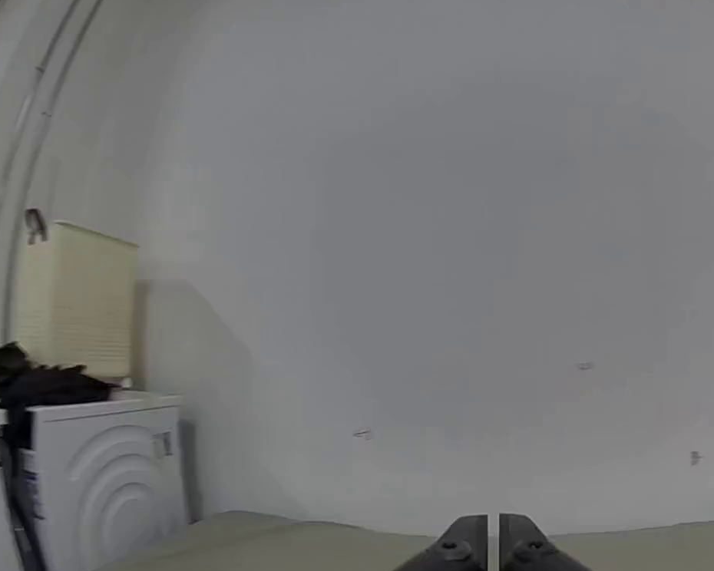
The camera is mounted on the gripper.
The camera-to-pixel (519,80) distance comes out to 4.2 feet.
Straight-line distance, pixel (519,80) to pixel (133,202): 5.1 feet.
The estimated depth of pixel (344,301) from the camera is 4.4 feet.
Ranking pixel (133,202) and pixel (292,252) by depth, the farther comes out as pixel (133,202).
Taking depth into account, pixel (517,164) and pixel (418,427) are 2.8 feet apart.
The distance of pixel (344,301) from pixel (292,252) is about 0.8 feet.
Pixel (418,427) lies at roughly 3.9 feet from the camera.
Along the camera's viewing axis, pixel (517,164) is 4.1 feet out.
